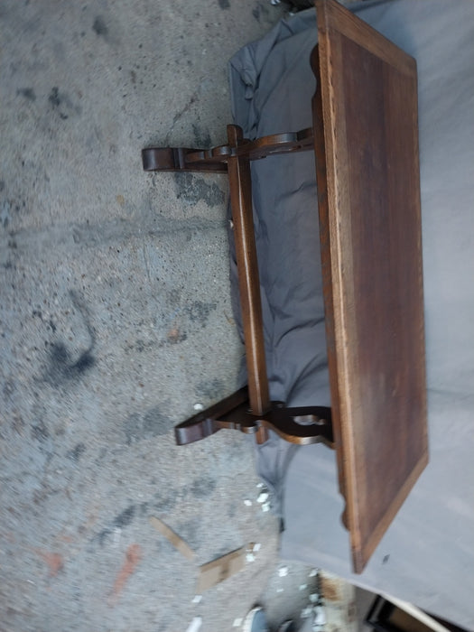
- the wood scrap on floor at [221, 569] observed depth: 1.33m
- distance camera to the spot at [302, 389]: 1.28m
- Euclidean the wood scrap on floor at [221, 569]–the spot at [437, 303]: 0.71m
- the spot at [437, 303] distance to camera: 1.19m
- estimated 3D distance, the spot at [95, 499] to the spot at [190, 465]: 0.23m
